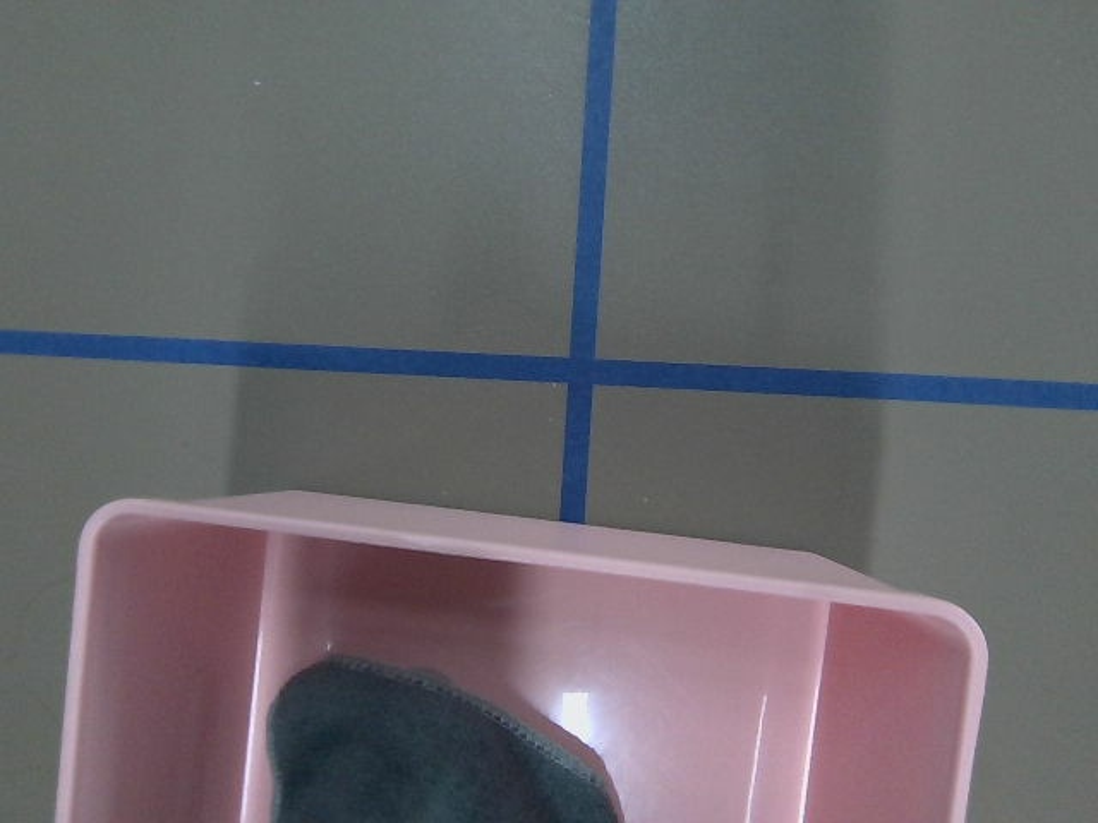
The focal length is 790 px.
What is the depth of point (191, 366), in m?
0.325
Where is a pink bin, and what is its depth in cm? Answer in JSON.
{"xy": [428, 600], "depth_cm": 31.5}
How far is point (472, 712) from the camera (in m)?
0.298
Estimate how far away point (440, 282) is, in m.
0.316
